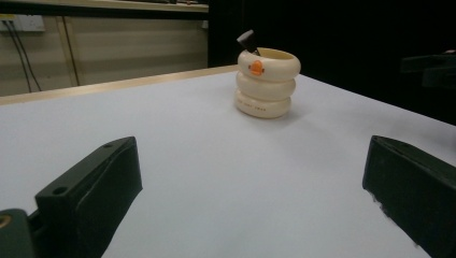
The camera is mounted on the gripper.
What's the minimum gripper opening that fits around the cream ribbed holder seen at (268, 72)?
95 mm.
